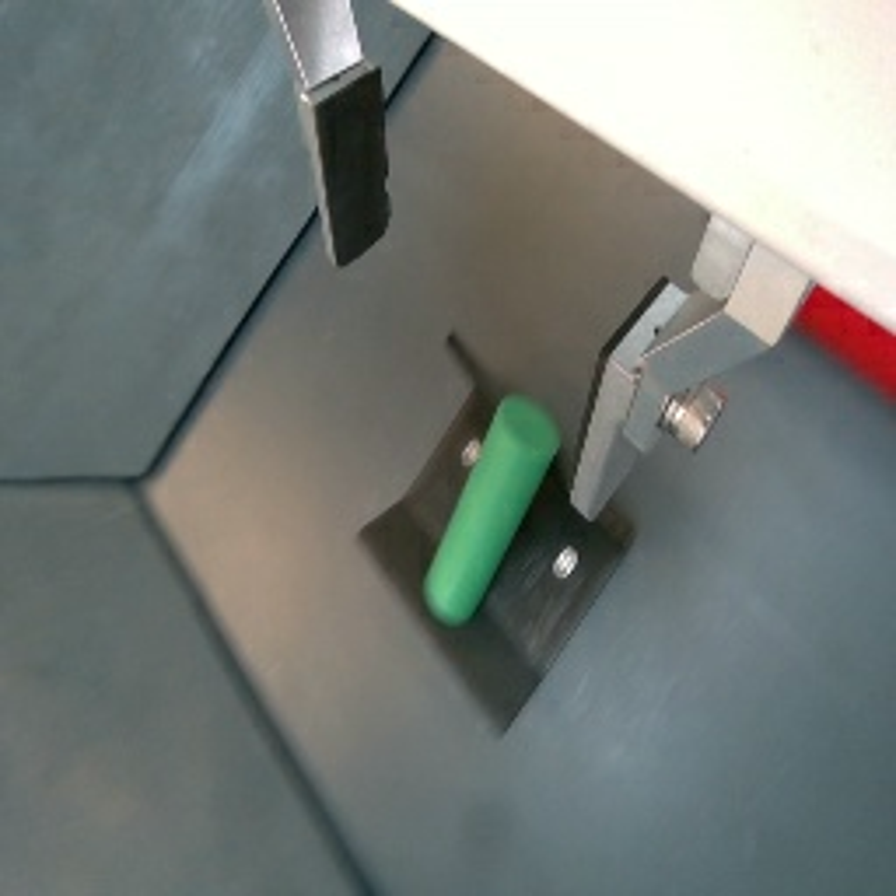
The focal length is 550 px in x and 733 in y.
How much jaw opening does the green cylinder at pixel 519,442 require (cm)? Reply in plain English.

About 3.0 centimetres, judging by the image.

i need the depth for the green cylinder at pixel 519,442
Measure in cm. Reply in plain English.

The camera is 25.3 centimetres from the green cylinder at pixel 519,442.

